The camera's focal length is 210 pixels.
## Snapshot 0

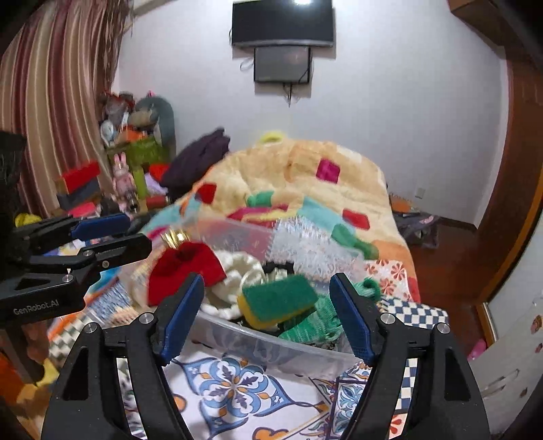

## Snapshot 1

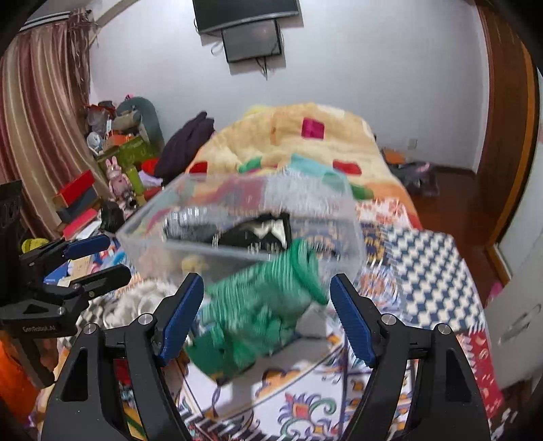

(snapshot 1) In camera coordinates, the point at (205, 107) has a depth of 57.7 inches.
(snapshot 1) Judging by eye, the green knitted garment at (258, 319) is 5.1 inches from the camera.
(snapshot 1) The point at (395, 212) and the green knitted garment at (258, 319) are 15.8 inches apart.
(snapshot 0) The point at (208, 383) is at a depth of 6.5 inches.
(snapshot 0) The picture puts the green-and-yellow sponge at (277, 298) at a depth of 6.6 inches.
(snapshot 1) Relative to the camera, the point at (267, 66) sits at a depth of 47.4 inches.
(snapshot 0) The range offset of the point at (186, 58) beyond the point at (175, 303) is 46.0 inches.
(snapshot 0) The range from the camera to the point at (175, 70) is 52.2 inches.
